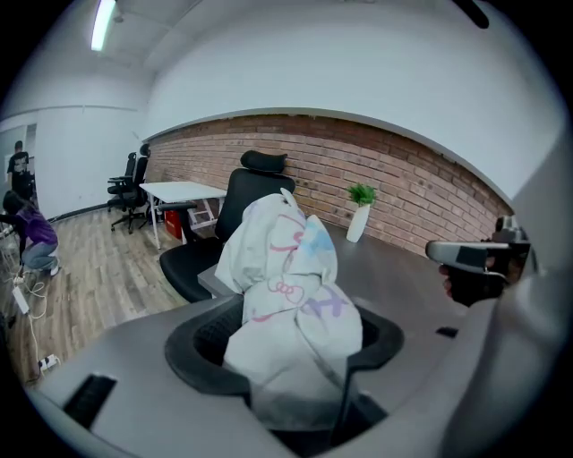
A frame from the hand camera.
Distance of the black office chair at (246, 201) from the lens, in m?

0.90 metres.

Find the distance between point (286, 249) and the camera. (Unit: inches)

4 inches.

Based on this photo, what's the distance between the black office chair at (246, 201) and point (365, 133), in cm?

91 centimetres.

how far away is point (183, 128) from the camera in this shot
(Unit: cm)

130 centimetres.

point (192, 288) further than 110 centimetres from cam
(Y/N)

N.

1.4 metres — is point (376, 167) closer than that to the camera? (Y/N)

Y.

